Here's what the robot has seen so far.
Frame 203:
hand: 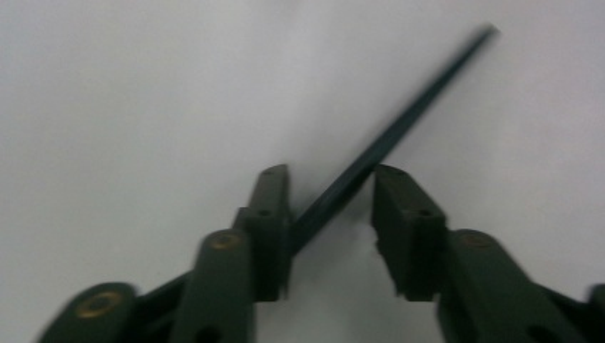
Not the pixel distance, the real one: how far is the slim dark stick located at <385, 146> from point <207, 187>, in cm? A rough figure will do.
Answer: About 6 cm.
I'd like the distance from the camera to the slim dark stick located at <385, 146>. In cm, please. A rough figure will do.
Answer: About 11 cm.
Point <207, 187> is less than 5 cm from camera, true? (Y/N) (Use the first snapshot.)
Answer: N.
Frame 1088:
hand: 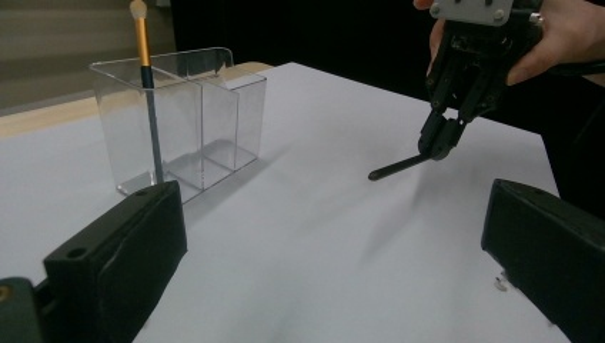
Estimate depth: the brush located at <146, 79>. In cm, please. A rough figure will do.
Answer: About 23 cm.
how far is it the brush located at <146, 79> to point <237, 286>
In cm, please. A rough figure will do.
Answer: About 16 cm.
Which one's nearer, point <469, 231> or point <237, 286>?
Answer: Point <237, 286>.
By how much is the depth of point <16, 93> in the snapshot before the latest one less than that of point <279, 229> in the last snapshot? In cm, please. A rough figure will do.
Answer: 14 cm.
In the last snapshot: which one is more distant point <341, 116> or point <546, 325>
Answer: Point <341, 116>.
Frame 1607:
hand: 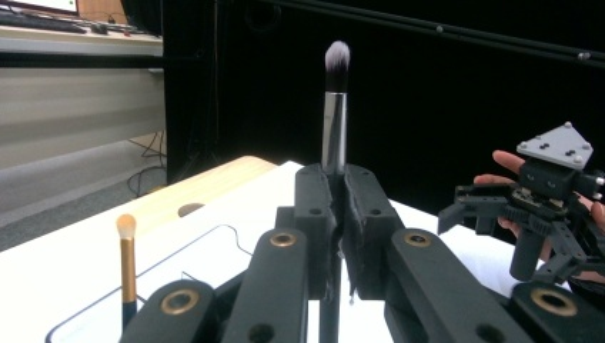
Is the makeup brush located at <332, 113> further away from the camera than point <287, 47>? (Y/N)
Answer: N.
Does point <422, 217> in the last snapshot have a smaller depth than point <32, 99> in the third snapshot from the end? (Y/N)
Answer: N.
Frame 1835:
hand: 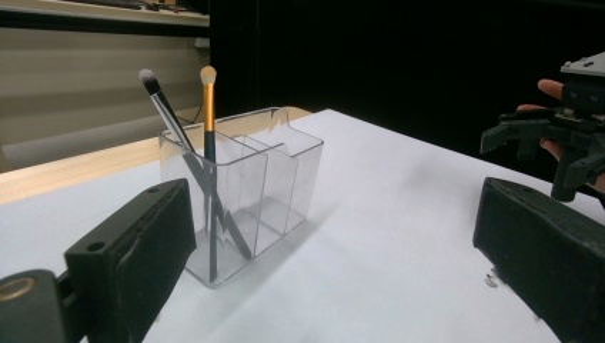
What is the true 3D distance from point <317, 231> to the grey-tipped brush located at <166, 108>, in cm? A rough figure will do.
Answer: About 18 cm.
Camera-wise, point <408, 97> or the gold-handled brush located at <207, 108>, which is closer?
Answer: The gold-handled brush located at <207, 108>.
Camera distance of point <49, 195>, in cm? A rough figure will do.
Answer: About 28 cm.
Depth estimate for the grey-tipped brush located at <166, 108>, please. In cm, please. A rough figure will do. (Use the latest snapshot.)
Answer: About 18 cm.
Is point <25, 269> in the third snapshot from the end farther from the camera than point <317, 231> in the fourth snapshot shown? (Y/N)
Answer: N.
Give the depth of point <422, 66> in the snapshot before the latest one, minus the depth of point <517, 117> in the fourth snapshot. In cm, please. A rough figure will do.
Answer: 68 cm.
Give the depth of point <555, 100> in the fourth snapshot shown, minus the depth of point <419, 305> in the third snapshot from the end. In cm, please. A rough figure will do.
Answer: 74 cm.
